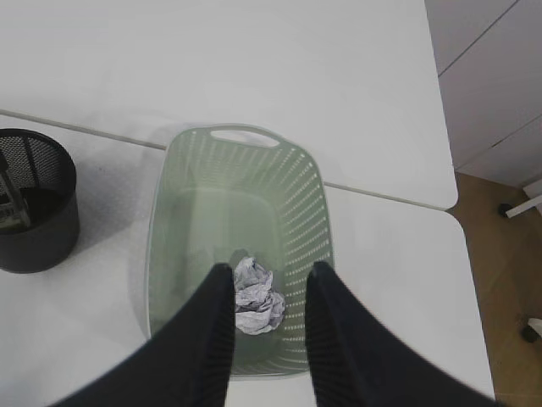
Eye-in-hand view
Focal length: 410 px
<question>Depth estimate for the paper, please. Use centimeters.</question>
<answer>I'd say 36.2 cm.</answer>
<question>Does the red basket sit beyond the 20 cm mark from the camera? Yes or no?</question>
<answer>This image doesn't seem to have a red basket in it.</answer>
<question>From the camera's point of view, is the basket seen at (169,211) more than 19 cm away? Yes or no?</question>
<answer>Yes.</answer>
